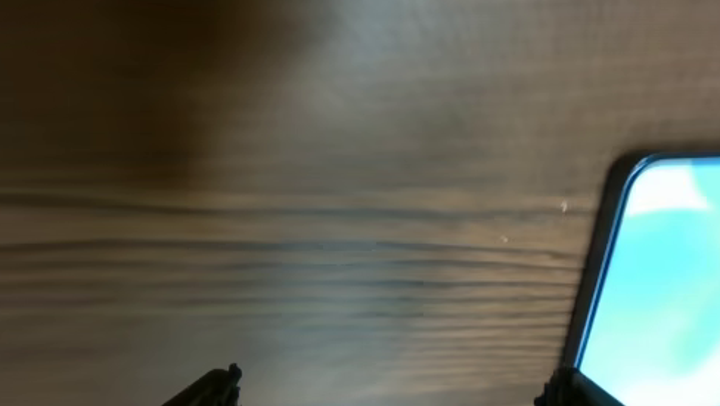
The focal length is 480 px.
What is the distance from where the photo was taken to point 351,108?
0.112 m

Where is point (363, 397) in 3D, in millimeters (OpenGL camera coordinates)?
(1, -63, -151)

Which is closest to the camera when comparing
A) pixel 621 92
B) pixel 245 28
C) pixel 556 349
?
pixel 245 28

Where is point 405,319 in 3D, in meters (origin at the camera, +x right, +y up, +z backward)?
(0.013, -0.035, -0.141)

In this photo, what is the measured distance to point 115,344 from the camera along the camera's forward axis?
0.415ft

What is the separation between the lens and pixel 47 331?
0.121 m

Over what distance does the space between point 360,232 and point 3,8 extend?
0.086 m

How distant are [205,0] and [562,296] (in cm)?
12.8

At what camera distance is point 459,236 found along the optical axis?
0.132 m

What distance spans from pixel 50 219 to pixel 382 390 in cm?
10.4

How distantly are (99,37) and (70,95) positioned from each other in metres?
0.014

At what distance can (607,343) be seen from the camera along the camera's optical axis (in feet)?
0.498

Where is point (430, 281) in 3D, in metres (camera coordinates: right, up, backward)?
(0.020, -0.023, -0.136)

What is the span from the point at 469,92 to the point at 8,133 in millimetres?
101

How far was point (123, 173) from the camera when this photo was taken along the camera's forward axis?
0.109 metres

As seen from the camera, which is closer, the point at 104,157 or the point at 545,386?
the point at 545,386

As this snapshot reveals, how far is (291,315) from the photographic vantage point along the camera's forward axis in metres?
0.133

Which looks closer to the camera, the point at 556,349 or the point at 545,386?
the point at 545,386

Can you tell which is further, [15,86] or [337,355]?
[337,355]

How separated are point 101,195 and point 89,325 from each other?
0.121 ft

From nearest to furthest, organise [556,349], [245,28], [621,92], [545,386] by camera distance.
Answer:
[545,386], [245,28], [621,92], [556,349]

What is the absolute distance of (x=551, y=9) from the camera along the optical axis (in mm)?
111

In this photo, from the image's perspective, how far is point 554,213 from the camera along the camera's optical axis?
0.134 metres
